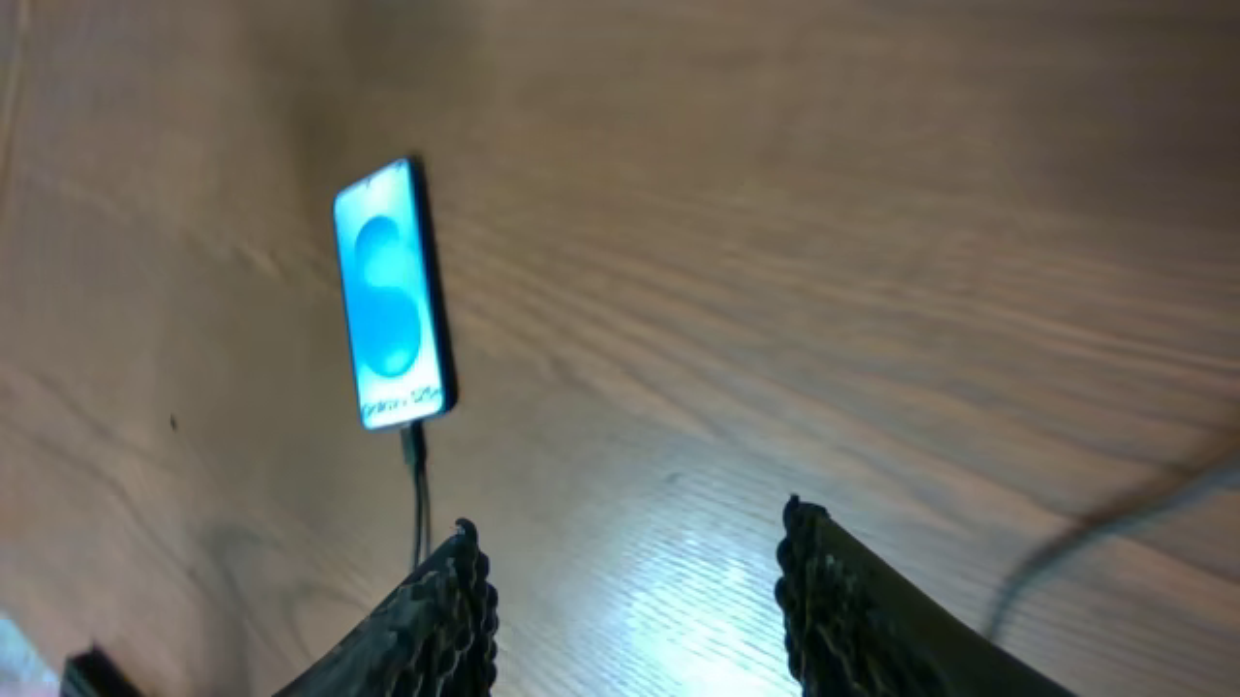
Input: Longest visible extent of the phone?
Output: The true length of the phone, not its pixel size, is 15.5 cm.
